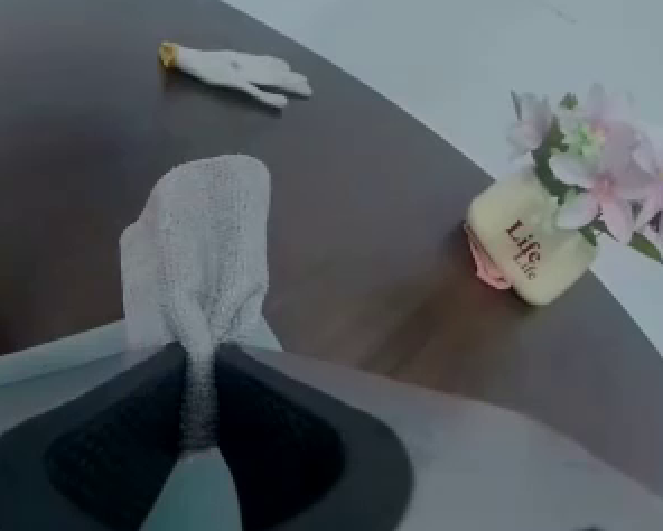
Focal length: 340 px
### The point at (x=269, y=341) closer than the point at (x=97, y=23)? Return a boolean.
true

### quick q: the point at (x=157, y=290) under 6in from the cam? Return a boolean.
true

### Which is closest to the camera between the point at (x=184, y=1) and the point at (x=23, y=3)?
point at (x=23, y=3)

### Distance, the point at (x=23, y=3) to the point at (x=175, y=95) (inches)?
16

